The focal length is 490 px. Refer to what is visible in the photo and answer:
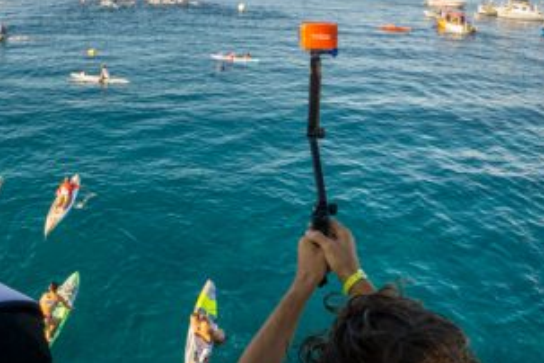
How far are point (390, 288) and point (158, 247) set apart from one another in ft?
60.5

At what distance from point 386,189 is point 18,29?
208ft

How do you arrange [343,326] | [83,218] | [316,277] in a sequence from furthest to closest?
[83,218]
[316,277]
[343,326]

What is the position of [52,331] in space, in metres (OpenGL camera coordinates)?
(-7.08, -4.84, -15.17)

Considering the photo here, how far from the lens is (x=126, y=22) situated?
7524cm

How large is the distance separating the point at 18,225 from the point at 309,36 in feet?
67.1

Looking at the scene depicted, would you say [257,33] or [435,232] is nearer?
[435,232]

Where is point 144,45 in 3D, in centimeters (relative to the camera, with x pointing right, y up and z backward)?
(-1604, 1698, -5937)

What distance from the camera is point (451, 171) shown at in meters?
30.9

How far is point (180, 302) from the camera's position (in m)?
17.4

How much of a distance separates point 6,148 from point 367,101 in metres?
29.0

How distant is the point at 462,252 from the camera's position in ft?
74.8

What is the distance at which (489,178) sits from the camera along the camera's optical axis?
100ft

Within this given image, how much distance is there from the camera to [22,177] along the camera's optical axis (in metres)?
25.0

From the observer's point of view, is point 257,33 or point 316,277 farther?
point 257,33

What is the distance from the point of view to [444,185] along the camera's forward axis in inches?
1139

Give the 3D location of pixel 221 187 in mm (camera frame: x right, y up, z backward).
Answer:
(-2755, -305, -25855)

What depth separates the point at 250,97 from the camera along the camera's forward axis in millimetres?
42043

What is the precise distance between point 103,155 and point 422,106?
89.6 ft

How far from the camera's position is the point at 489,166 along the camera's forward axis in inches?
1274

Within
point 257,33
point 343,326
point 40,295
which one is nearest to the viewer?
point 343,326

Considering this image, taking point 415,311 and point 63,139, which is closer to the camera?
point 415,311

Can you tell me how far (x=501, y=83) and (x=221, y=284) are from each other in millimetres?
46534
